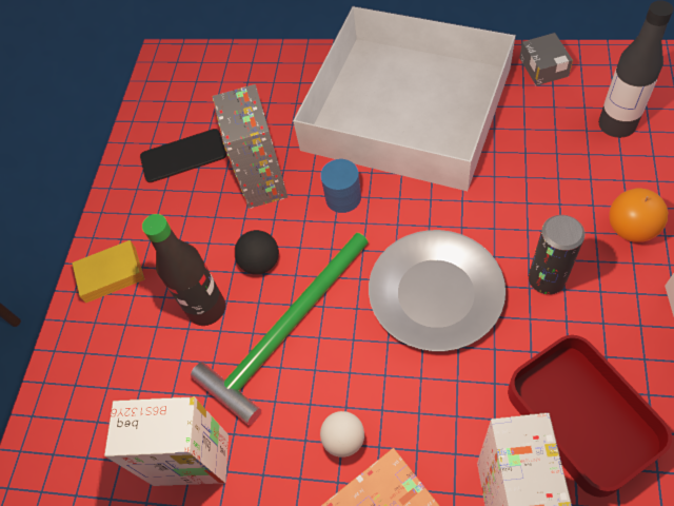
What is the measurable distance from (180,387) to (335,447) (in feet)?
0.82

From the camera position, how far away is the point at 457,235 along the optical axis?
1003mm

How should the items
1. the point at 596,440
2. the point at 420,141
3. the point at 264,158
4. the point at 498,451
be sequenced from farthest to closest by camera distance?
the point at 420,141, the point at 264,158, the point at 596,440, the point at 498,451

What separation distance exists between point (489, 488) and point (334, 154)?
0.58 metres

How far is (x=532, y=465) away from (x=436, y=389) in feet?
0.83

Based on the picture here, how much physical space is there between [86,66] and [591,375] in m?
2.10

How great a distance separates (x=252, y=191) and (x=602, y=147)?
1.845 feet

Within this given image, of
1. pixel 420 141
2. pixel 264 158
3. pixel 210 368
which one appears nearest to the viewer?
pixel 210 368

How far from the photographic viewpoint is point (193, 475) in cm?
83.7

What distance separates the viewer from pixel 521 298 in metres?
0.96

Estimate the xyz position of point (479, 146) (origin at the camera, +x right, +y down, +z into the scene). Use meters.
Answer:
(0.223, -0.167, 1.056)

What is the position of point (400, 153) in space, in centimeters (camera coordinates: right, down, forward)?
(9.8, -15.4, 104.5)

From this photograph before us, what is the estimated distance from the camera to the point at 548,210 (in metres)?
1.03

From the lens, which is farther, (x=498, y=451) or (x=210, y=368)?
(x=210, y=368)

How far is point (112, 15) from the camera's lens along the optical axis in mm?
2520

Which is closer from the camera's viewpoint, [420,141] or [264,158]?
[264,158]

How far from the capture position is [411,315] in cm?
96.4

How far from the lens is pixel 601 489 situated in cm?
79.1

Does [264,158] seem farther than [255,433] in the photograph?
Yes

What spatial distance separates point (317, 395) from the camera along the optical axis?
0.92 meters

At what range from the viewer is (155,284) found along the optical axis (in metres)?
1.04

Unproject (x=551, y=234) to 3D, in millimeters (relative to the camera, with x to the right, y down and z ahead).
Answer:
(272, -23, 858)

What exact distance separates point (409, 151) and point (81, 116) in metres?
1.60
